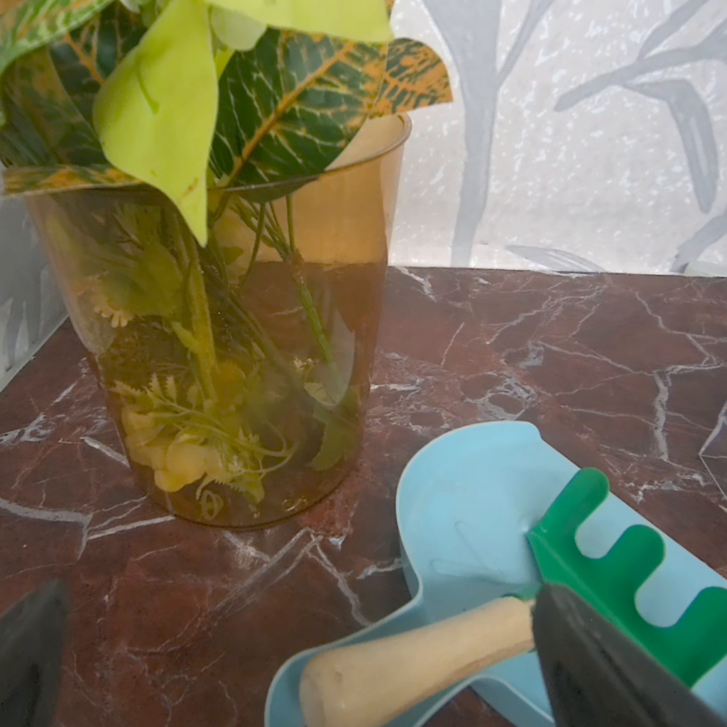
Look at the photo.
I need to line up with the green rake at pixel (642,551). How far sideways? Roughly 138 millimetres to the right for the green rake at pixel (642,551).
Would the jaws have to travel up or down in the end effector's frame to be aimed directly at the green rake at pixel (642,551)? For pointing at the green rake at pixel (642,551), the required vertical shift in the end effector's frame is down.
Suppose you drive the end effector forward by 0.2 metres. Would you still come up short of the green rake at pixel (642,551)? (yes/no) no
